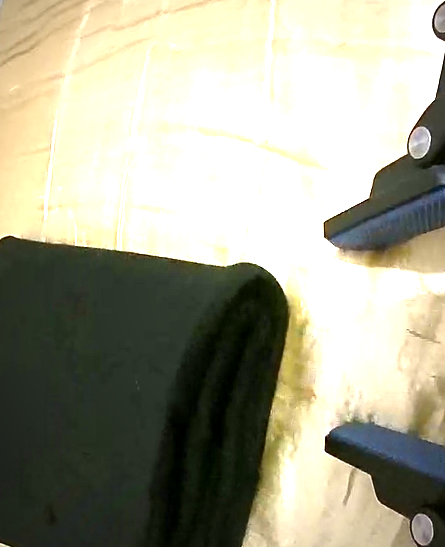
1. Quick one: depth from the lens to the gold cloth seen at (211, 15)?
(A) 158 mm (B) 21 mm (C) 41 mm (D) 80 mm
(A) 158 mm
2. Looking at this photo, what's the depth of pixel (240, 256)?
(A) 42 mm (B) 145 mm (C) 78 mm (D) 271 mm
(B) 145 mm
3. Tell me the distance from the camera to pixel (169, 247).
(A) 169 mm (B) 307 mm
(A) 169 mm
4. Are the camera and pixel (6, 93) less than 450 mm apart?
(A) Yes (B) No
(A) Yes
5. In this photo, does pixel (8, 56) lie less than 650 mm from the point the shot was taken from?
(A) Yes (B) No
(A) Yes
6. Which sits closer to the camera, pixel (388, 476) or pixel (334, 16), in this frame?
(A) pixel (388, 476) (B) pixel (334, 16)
(A) pixel (388, 476)
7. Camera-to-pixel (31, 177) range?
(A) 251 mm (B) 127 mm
(A) 251 mm
